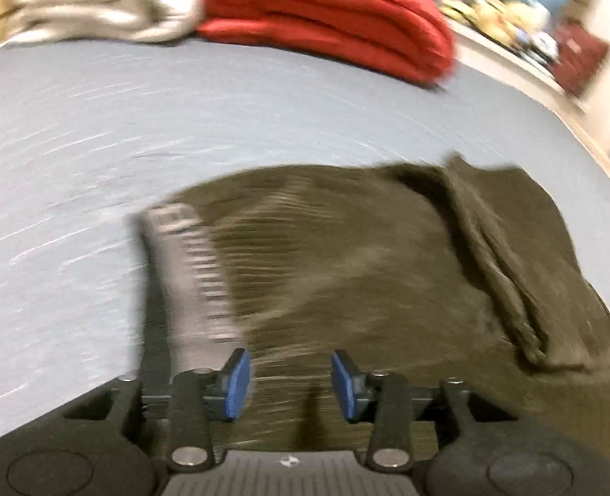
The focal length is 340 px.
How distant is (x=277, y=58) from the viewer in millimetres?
573

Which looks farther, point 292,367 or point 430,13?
point 430,13

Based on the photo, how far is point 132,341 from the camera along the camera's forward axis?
0.195 m

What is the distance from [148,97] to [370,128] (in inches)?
12.01

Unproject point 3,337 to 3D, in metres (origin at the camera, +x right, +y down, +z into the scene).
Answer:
(-0.212, 0.058, 0.165)

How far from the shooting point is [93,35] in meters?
0.555

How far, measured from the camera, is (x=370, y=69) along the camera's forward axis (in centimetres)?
65.5

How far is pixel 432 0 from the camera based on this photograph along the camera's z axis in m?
0.536

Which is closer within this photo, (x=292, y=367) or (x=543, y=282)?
(x=292, y=367)

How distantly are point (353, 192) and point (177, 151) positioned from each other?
18.3cm

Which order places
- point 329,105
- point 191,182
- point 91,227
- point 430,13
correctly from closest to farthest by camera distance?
1. point 91,227
2. point 191,182
3. point 329,105
4. point 430,13

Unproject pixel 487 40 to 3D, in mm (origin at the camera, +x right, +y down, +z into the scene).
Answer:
(730, -843, 1041)

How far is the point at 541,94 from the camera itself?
45.19 inches

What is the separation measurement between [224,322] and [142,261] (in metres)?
0.094

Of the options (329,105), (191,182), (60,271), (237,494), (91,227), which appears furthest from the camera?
(329,105)

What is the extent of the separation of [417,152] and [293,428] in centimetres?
39.7

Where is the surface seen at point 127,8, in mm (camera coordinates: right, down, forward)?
(-363, -515, 519)

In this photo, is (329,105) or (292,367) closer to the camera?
(292,367)

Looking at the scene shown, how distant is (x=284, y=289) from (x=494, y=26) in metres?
1.578

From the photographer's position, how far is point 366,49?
0.638 meters

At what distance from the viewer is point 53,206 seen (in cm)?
24.6

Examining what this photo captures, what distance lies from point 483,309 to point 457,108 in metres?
0.574

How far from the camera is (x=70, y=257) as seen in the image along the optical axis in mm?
221
